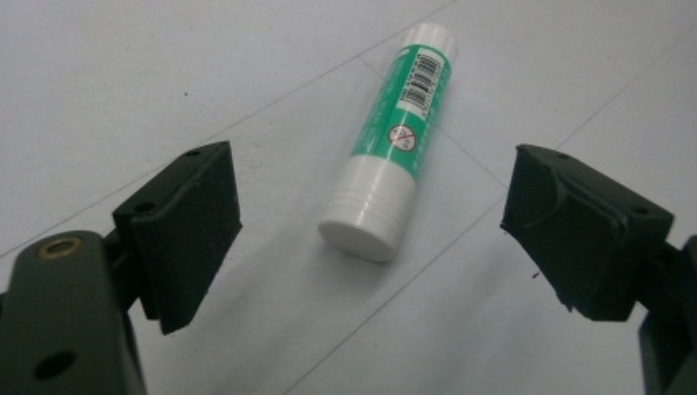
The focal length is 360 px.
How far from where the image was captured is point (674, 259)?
0.07 meters

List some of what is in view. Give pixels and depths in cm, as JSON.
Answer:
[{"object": "glue stick", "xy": [396, 135], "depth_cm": 11.8}]

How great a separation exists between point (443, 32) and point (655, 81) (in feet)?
0.37

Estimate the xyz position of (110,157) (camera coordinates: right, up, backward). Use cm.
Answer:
(-9.4, 1.6, -14.0)

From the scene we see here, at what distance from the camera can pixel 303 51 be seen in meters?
0.17

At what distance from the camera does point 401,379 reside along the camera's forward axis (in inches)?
4.30

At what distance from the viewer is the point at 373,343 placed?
11.4 centimetres

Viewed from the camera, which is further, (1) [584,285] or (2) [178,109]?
(2) [178,109]

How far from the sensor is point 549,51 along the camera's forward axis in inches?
6.90

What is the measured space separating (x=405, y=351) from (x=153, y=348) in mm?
79

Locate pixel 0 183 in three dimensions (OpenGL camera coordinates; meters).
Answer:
(-0.130, 0.005, -0.133)

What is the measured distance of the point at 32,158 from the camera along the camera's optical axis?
138 millimetres

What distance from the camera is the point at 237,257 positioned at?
4.89 inches

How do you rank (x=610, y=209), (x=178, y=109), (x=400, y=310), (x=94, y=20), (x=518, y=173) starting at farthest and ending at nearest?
1. (x=94, y=20)
2. (x=178, y=109)
3. (x=400, y=310)
4. (x=518, y=173)
5. (x=610, y=209)

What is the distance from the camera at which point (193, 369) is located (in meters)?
0.11

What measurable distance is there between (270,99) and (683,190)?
174 millimetres

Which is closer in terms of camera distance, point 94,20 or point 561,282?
point 561,282
